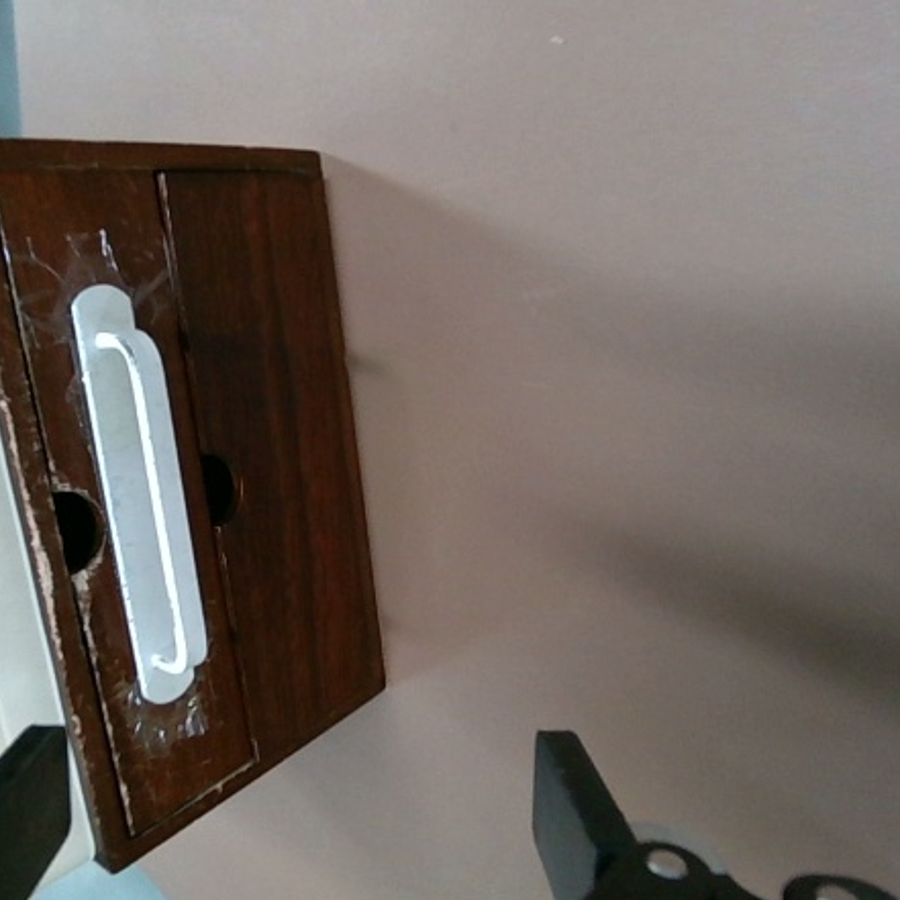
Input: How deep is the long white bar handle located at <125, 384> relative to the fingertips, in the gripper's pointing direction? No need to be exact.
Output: 22 centimeters.
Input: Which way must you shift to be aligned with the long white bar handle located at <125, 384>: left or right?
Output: Left.
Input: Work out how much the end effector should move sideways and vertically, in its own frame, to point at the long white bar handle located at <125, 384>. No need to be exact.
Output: Left 9 centimeters and up 5 centimeters.
